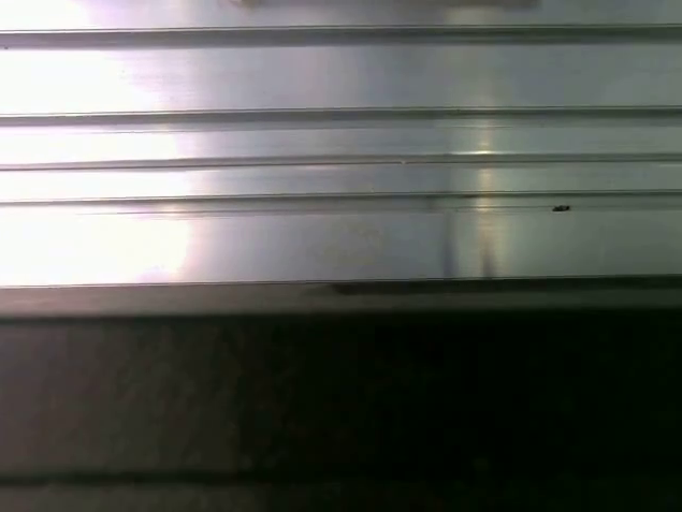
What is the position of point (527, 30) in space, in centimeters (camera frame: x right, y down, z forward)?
(8.9, -10.7, 20.2)

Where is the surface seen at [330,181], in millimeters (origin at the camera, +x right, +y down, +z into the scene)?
(-5, -35, 204)

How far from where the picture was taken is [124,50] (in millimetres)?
198

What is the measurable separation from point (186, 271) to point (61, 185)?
7.1 cm

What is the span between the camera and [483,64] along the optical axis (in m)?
0.203

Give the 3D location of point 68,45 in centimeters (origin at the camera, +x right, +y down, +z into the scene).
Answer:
(-12.8, -9.8, 19.8)

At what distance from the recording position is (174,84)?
7.84 inches

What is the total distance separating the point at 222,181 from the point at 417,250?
9.9 centimetres

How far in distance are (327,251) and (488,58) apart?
120mm

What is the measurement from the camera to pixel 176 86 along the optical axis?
0.199 metres

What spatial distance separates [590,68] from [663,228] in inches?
3.42

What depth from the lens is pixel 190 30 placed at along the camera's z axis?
0.651 feet

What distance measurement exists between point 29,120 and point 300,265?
0.144 m

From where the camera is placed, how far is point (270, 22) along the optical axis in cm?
19.9

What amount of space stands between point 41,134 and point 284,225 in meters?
0.122

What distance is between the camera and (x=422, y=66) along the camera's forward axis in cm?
20.3

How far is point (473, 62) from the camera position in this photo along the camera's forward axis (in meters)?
0.203

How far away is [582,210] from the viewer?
21.0 centimetres
